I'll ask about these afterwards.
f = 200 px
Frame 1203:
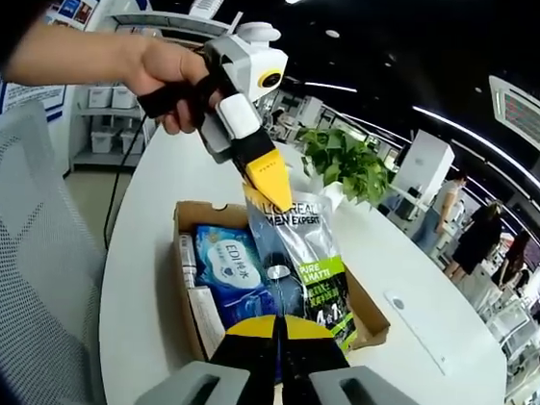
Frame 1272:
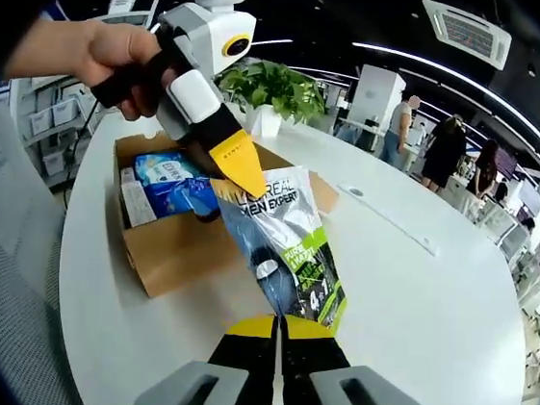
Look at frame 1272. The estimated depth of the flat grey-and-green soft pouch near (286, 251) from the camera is 5 in.
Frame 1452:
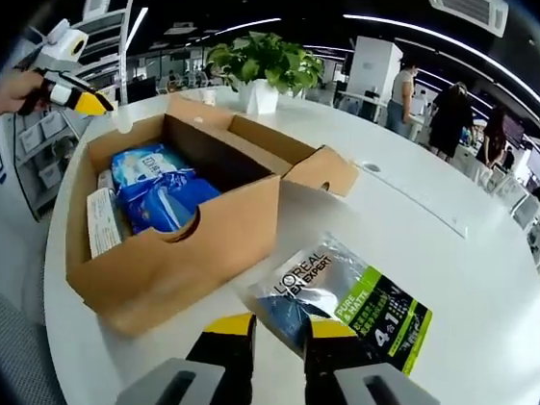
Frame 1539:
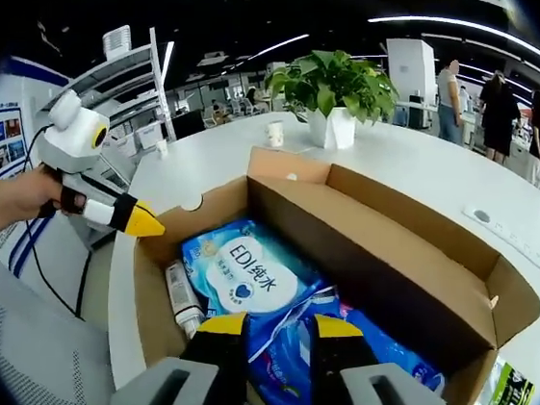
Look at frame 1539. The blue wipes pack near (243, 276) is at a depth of 7 in.
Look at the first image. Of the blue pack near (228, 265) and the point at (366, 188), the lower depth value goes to the blue pack near (228, 265).
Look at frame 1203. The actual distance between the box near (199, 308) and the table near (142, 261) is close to 7 in.
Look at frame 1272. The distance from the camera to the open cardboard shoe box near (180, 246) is 6 in.
